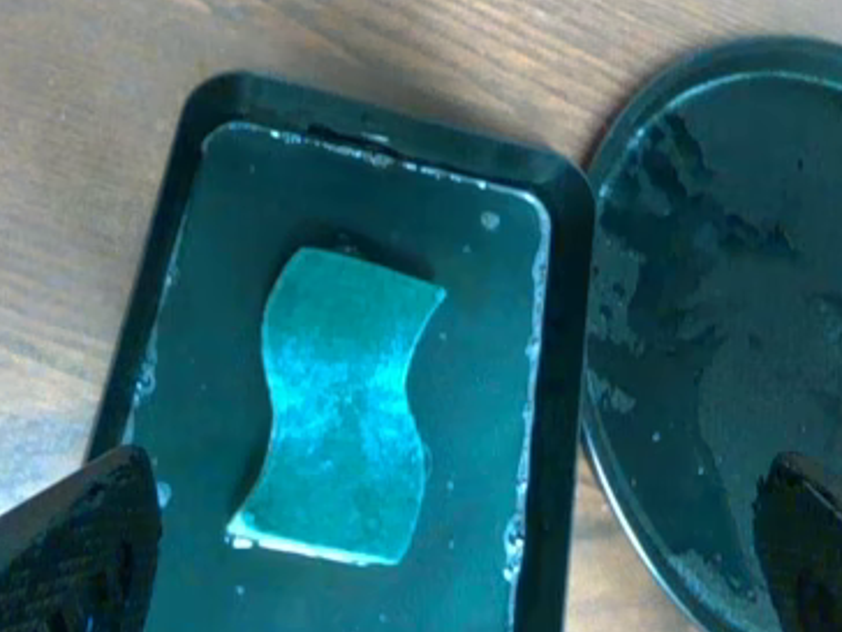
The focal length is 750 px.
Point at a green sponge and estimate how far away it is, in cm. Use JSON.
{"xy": [331, 505], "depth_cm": 28.9}
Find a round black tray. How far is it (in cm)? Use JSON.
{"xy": [840, 316], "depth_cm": 42.4}
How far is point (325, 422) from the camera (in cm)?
29.6
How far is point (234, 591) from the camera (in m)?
0.29
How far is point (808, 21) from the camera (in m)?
0.49
